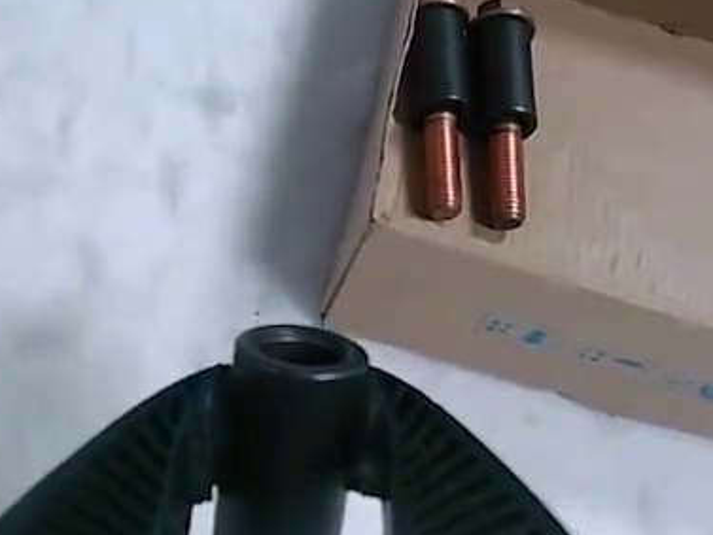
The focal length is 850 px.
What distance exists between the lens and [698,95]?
27.8cm

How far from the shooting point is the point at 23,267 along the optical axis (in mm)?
201

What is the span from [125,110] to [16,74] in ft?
0.100

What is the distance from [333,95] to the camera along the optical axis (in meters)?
0.246

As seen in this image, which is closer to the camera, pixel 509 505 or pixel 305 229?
pixel 509 505

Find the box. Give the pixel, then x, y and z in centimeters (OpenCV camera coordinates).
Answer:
(589,350), at (5.3, 1.9, 19.8)

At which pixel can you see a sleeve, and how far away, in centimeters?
(280, 498), 12.1 centimeters

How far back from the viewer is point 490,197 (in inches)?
9.18

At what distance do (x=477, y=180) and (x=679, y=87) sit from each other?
0.086 metres

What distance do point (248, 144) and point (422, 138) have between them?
49 millimetres

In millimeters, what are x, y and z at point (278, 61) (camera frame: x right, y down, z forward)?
(-23, -60, 247)

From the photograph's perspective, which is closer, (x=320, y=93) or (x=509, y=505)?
(x=509, y=505)

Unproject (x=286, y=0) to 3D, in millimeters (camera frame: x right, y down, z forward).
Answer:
(-21, -81, 259)

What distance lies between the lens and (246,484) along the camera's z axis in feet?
0.397

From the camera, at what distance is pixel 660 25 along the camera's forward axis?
0.941ft

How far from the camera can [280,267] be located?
0.217 metres

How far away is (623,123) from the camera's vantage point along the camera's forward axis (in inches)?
10.43

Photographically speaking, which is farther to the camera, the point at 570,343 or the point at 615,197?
the point at 615,197

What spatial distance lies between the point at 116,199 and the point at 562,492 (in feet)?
0.433
